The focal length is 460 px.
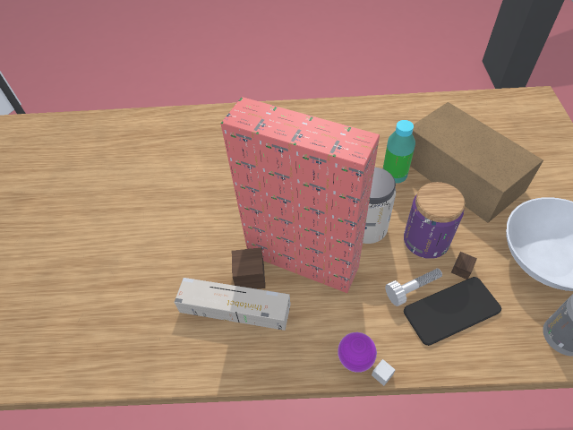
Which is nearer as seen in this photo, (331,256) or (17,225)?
(331,256)

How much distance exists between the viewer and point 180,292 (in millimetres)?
732

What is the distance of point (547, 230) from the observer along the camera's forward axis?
0.805 meters

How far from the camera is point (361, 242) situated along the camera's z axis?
27.94 inches

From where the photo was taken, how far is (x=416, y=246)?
776mm

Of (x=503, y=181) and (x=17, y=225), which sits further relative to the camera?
(x=17, y=225)

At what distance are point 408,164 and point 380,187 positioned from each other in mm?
168

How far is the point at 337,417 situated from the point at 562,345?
0.996 metres

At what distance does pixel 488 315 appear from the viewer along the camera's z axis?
0.717m

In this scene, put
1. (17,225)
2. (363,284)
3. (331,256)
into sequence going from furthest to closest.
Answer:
(17,225) > (363,284) > (331,256)

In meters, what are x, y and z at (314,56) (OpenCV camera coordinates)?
(0.170, -0.951, 2.739)

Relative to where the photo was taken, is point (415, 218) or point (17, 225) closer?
point (415, 218)

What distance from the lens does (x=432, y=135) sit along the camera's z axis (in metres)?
0.852

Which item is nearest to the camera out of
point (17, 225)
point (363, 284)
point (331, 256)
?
point (331, 256)

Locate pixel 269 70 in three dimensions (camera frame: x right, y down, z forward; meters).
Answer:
(-0.097, -0.850, 2.678)

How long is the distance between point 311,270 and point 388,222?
0.160 m

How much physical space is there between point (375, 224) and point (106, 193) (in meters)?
0.537

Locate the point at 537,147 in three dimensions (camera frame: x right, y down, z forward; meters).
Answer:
(0.520, -0.140, 0.942)

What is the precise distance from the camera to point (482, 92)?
105.4 centimetres

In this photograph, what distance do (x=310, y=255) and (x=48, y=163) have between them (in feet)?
2.071

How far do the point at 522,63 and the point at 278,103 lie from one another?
182.1 centimetres

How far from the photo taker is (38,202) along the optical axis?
2.993ft

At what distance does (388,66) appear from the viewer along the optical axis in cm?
264.7
